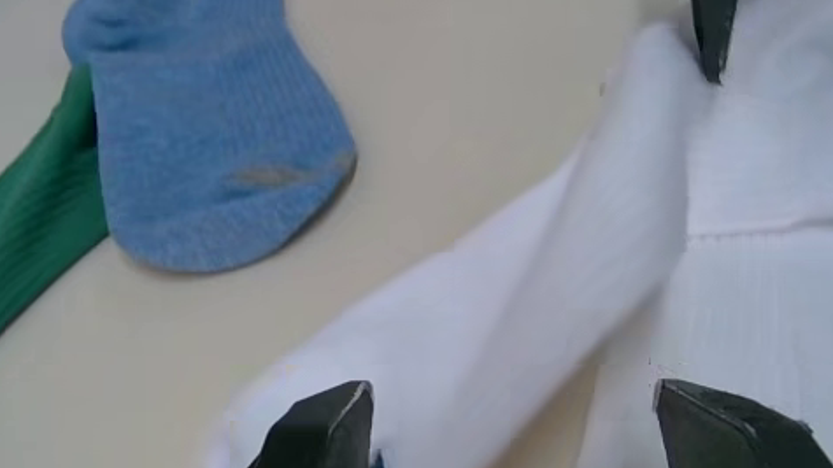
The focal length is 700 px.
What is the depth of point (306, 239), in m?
0.212
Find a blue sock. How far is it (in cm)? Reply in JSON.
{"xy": [227, 142], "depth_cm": 23.1}
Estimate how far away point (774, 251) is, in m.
0.147
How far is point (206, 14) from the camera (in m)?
0.292
